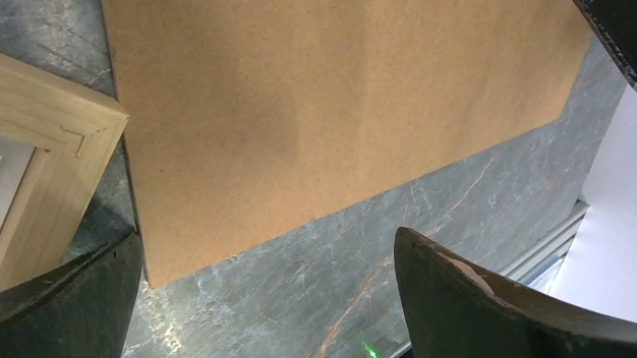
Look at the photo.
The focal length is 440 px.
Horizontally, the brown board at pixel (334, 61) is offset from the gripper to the right.
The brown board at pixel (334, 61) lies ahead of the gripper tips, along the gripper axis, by 60 mm.
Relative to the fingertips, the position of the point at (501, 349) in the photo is lower.
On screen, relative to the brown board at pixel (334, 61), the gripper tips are lower.
